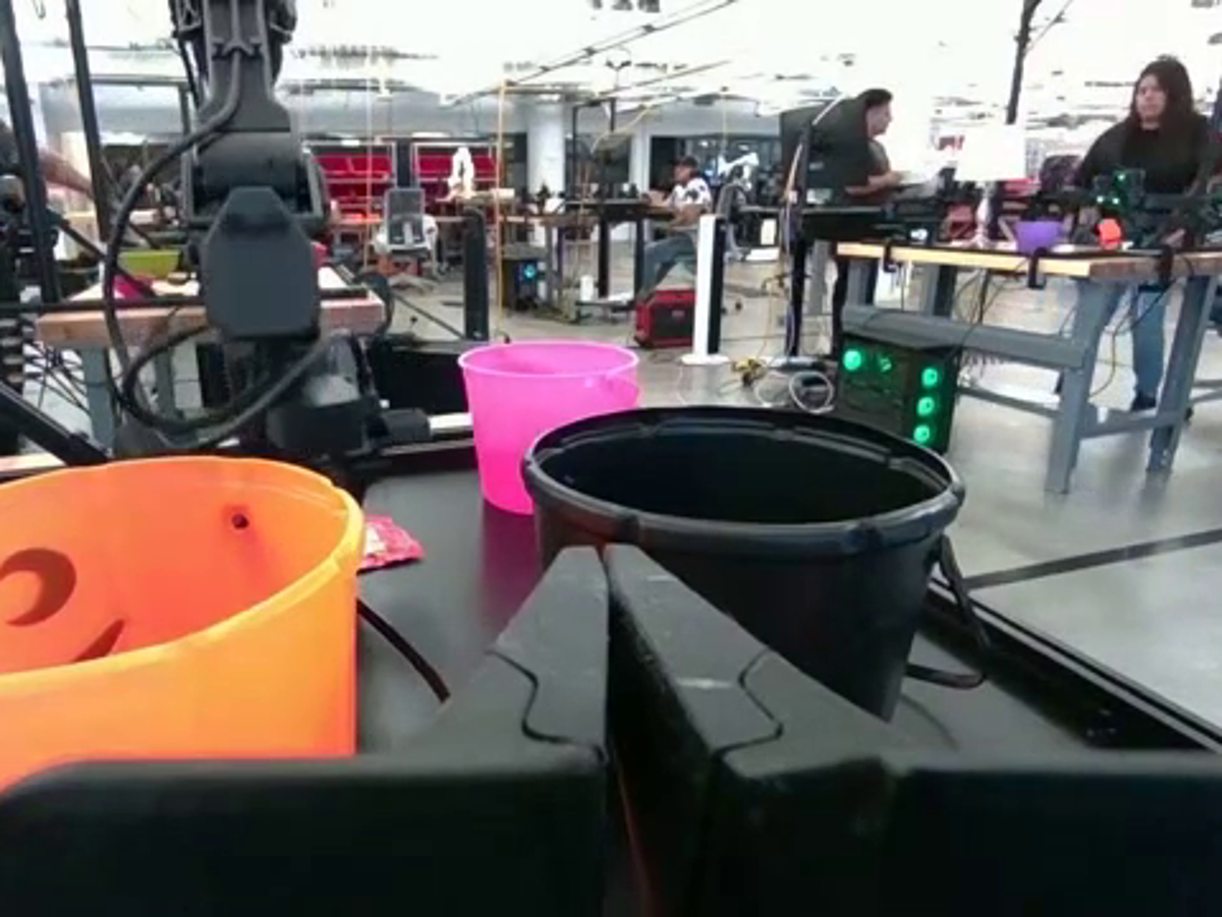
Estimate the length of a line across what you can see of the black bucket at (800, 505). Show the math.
True size ≈ 17.3 cm
Edge pixels: (565, 427), (926, 593)
Size in the image = √((926 - 565)² + (593 - 427)²) = 397 px
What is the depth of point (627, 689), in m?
0.09
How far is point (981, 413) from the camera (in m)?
3.99
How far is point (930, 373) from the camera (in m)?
3.27
